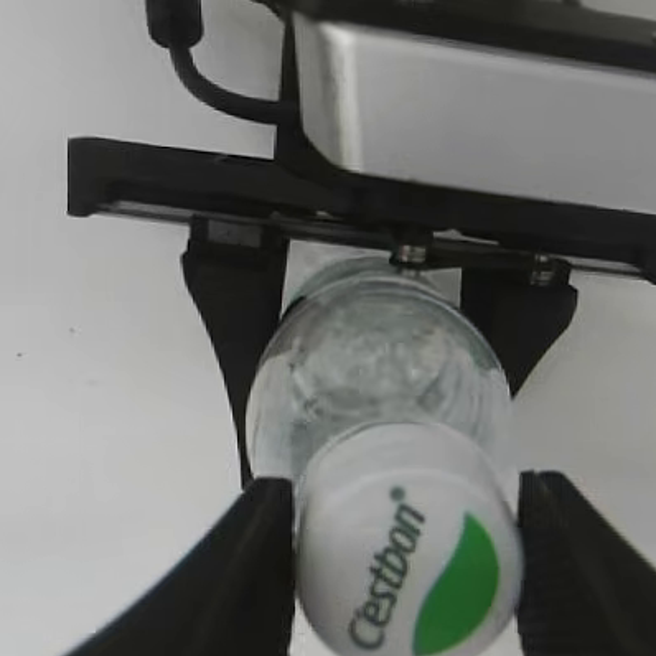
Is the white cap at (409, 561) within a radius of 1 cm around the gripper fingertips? Nope
